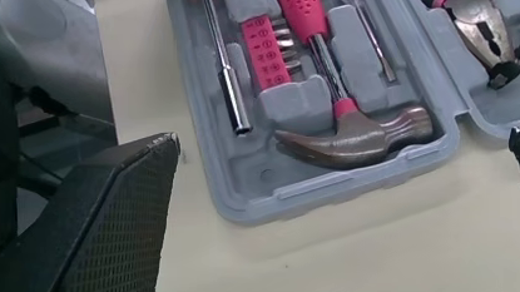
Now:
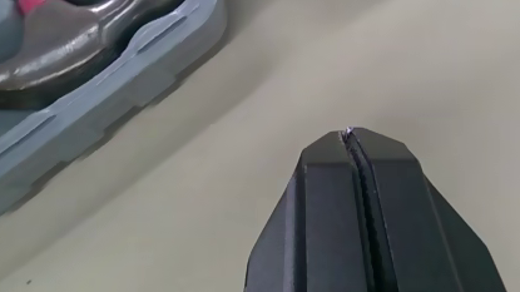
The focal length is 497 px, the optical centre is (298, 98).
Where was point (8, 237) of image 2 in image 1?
[286, 234]
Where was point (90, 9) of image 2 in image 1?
[379, 124]
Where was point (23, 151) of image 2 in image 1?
[331, 190]
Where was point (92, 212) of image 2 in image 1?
[342, 238]
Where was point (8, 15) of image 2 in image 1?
[328, 110]
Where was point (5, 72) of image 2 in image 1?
[327, 143]
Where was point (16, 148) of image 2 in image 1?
[328, 187]
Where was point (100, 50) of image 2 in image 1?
[382, 150]
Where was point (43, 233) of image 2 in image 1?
[309, 240]
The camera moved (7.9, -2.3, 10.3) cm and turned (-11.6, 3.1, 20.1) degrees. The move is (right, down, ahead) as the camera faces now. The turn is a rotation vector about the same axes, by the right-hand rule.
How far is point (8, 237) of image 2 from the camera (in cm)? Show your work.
Match in image 1: (286, 234)
Lens distortion: small
Without the rotation = (286, 234) rotated by (11.6, -3.1, -20.1) degrees = (289, 133)
Parallax in x = 289 − 8 = 281 px
Pixels from centre = 289 − 298 = -9 px
Depth = (focal length × move right − pixels from centre × move ahead) / parallax = (497 × 7.9 − (-9) × 10.3) / 281 = (3926.3 − (-92.7)) / 281 = 4019 / 281 = 14.3 cm
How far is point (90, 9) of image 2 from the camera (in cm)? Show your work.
Match in image 1: (379, 124)
Lens distortion: small
Without the rotation = (379, 124) rotated by (11.6, -3.1, -20.1) degrees = (339, 0)
Parallax in x = 339 − 90 = 249 px
Pixels from centre = 339 − 298 = 41 px
Depth = (focal length × move right − pixels from centre × move ahead) / parallax = (497 × 7.9 − 41 × 10.3) / 249 = (3926.3 − 422.3) / 249 = 3504 / 249 = 14.1 cm
